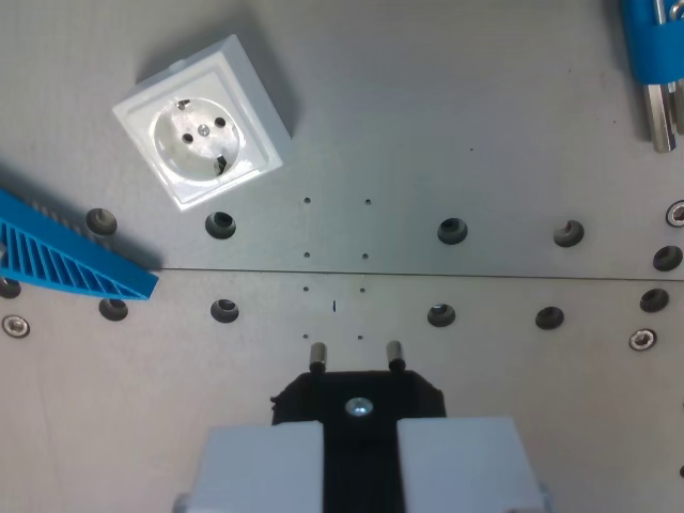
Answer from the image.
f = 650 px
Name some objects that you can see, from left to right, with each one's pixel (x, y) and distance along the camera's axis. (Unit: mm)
1. white power socket: [206, 124]; 314 mm
2. blue hex key set: [654, 29]; 300 mm

